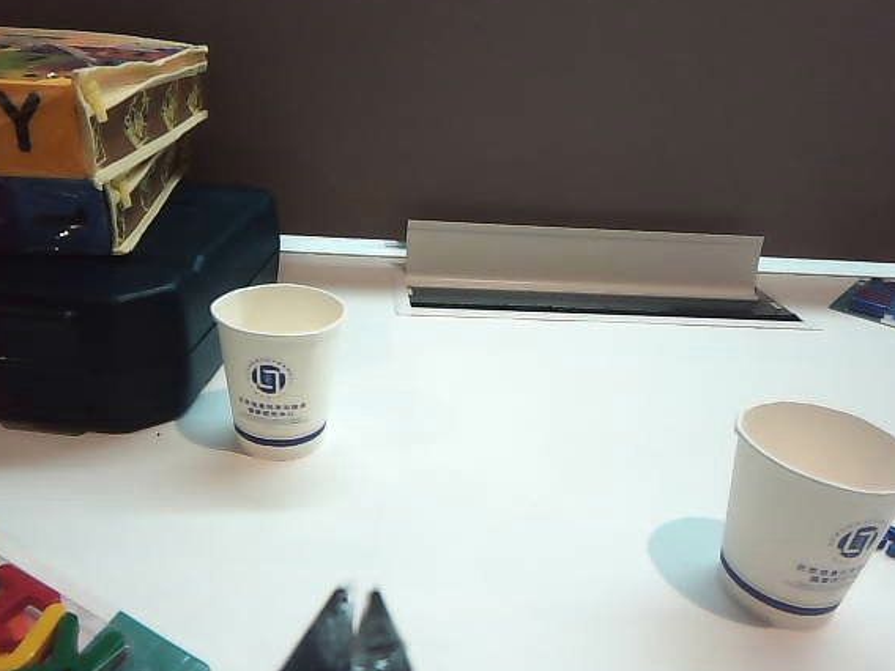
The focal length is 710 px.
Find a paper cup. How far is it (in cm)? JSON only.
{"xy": [823, 484], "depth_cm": 28.6}
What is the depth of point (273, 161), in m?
0.693
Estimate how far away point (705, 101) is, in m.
0.699
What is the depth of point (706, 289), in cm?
73.8
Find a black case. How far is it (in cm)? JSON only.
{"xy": [55, 342], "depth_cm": 39.8}
